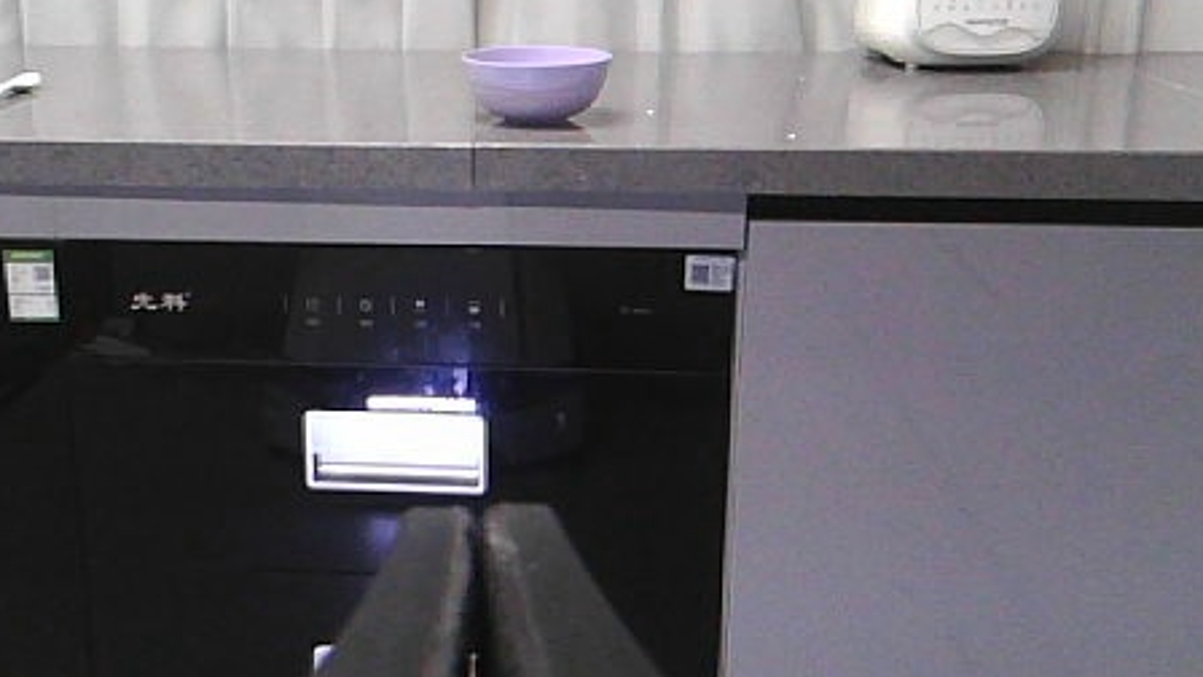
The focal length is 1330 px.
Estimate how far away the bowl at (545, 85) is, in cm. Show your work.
Physical size: about 11.3 cm
Edge pixels: (471, 85), (602, 85)
Apparent size = 602 - 471 = 131 px
Distance = focal length * physical size / apparent size = 1330 * 11.3 / 131 = 114.7 cm
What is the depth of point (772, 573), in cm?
115.5
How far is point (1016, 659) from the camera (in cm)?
116.3
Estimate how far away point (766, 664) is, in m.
1.183
